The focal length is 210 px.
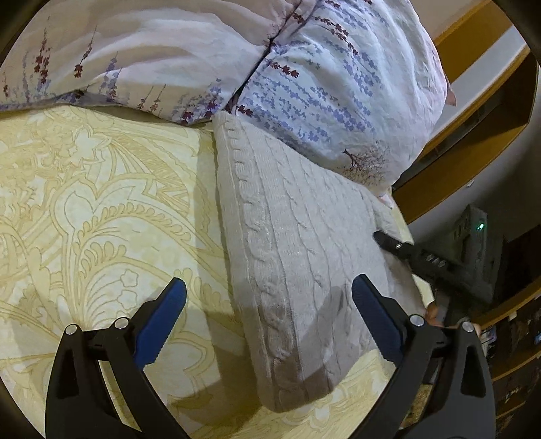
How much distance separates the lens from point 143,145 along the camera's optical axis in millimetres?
150

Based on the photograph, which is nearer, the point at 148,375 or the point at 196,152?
the point at 148,375

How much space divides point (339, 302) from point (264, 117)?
19.5 centimetres

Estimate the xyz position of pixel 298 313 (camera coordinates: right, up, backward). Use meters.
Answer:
(0.017, -0.055, -0.112)

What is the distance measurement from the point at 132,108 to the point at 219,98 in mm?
96

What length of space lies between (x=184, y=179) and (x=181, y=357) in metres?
0.133

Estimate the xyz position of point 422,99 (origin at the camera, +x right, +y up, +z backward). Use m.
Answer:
(0.256, 0.201, -0.234)

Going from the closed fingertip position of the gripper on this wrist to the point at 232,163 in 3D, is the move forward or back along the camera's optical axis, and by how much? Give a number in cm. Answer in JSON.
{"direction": "forward", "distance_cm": 2.2}

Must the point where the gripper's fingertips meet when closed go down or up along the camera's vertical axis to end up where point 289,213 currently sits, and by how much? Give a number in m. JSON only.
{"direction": "up", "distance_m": 0.038}

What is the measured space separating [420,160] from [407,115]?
1.439 meters

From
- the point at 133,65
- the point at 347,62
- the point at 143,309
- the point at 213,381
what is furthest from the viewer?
the point at 347,62

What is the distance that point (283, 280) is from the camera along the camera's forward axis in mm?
118

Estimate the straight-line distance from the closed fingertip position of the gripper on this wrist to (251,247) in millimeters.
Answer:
22

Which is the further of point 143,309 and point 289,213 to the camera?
point 289,213

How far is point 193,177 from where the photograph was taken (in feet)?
0.547

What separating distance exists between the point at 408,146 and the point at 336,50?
22.1 cm

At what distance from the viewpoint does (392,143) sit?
0.903ft

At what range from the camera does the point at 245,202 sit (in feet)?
0.451

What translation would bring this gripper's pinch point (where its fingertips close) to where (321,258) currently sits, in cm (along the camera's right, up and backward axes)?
(3.7, 0.7, -1.3)

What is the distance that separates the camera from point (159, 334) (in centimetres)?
7.1

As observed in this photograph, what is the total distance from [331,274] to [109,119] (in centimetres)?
23.5

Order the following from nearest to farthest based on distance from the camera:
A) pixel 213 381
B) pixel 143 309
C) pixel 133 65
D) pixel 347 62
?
pixel 143 309 → pixel 213 381 → pixel 133 65 → pixel 347 62

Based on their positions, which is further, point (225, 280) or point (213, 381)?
point (225, 280)

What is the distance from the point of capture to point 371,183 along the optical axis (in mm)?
349

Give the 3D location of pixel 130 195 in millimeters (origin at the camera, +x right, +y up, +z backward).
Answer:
(-100, 17, -125)

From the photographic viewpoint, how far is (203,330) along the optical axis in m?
0.110

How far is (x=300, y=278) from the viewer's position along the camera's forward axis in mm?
125
